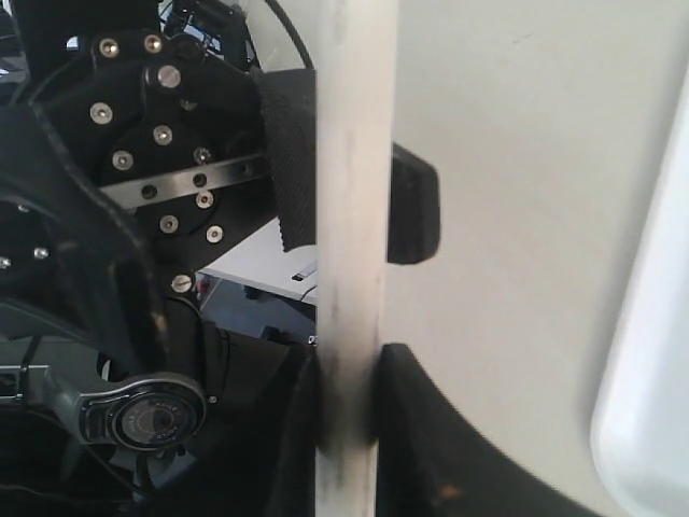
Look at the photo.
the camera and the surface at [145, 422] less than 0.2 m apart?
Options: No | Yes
No
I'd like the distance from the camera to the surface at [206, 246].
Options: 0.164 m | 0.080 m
0.164 m
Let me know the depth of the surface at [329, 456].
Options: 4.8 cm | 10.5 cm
10.5 cm
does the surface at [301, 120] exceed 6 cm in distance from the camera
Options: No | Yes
Yes
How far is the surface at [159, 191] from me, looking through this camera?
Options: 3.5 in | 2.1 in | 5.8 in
5.8 in
